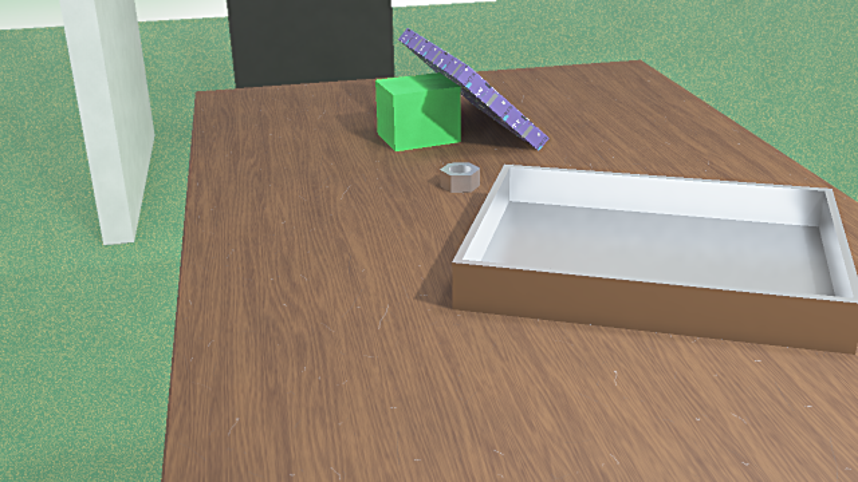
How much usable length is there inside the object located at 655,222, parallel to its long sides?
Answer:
10 inches
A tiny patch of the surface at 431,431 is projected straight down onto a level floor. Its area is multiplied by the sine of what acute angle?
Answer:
90°
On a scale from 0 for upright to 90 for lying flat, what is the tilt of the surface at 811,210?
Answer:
0°
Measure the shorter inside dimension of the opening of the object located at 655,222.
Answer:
7 inches
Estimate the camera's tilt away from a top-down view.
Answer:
65°
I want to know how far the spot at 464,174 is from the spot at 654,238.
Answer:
7 inches
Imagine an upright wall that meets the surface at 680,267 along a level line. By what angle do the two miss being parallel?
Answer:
90°
